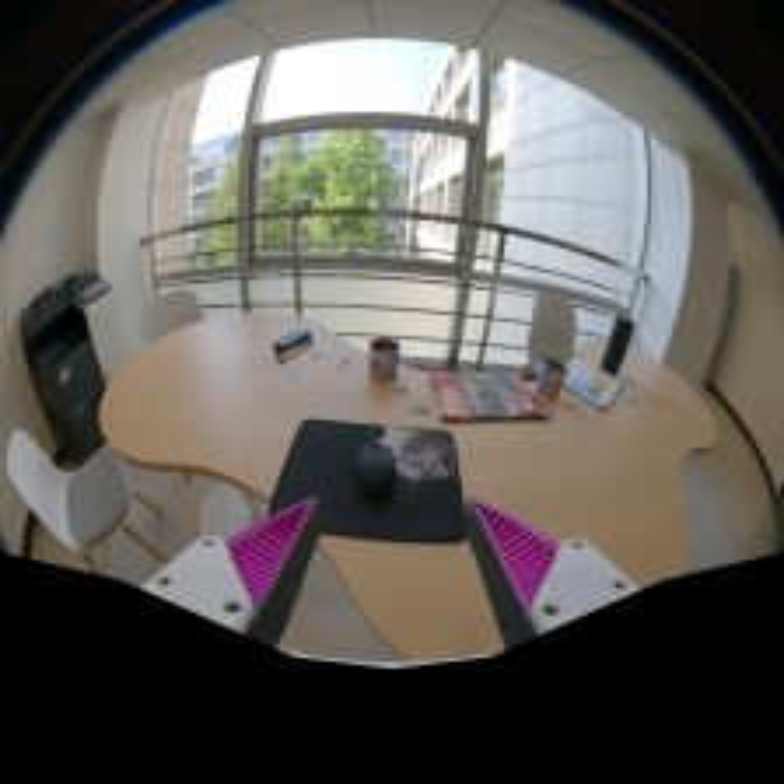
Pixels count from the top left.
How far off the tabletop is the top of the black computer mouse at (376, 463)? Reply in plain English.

Its top is 54 mm up.

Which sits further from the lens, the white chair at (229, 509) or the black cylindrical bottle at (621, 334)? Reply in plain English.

Farther: the white chair

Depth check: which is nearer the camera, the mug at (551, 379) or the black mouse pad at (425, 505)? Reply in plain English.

The black mouse pad is closest.

